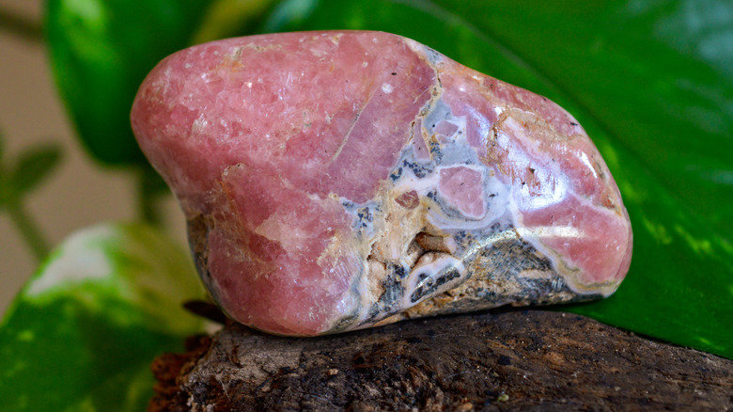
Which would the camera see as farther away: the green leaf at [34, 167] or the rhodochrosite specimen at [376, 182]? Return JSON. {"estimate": "green leaf"}
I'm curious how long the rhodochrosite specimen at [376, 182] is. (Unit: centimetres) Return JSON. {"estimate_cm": 6.9}
